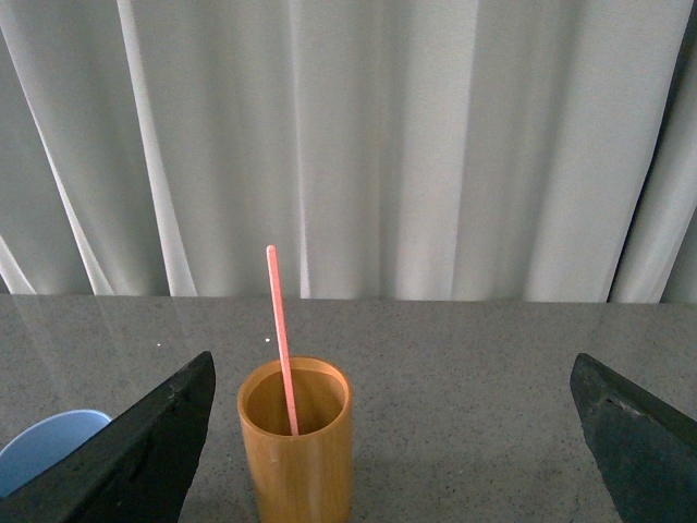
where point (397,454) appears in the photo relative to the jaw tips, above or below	below
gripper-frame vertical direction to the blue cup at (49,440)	down
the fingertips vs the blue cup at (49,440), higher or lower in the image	higher
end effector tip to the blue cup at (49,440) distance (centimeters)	34
